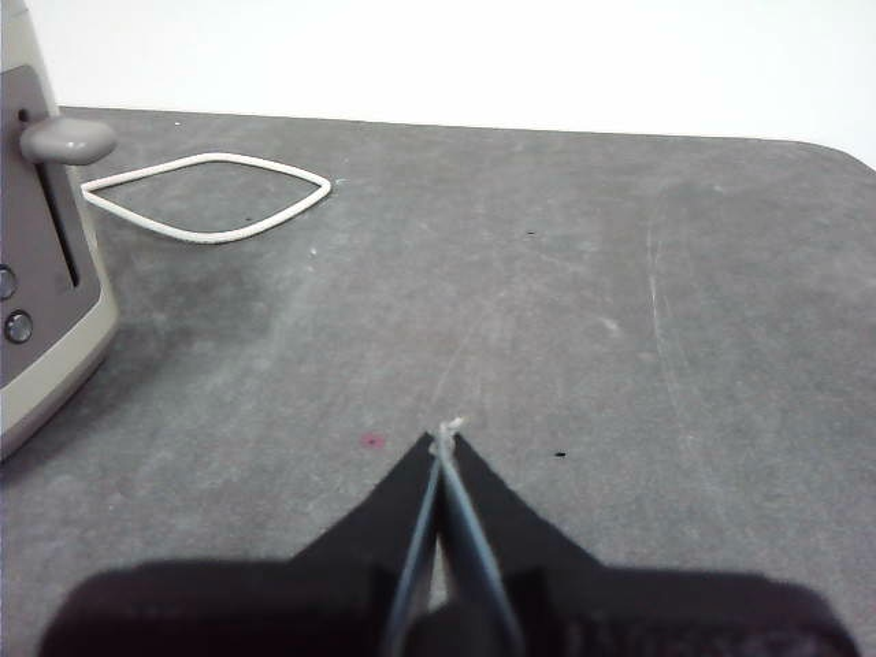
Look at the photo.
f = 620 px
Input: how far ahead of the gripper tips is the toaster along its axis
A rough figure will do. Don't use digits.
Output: Fourteen centimetres.
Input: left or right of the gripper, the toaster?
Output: Left.
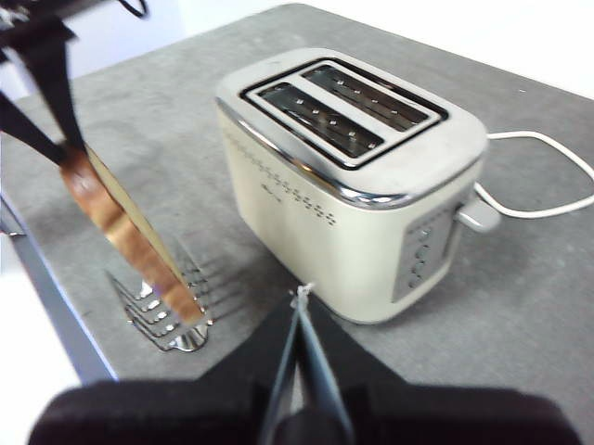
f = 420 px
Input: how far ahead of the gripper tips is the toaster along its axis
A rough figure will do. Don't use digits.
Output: Nineteen centimetres.
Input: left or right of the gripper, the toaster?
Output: Right.
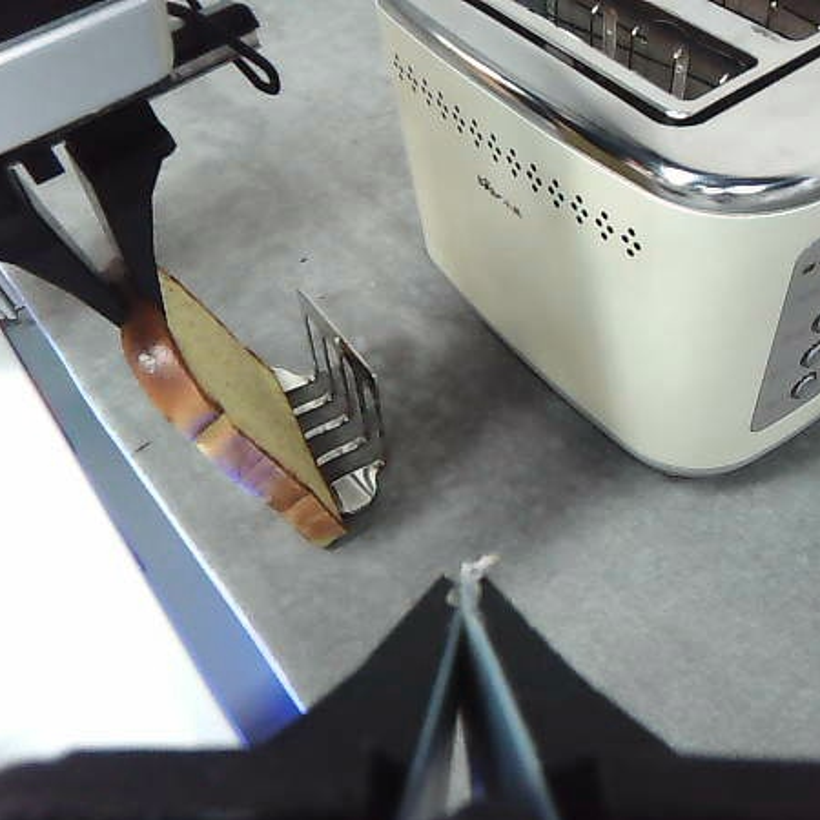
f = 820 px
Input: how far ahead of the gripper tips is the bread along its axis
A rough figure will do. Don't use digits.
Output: Eighteen centimetres.
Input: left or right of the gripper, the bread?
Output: Left.
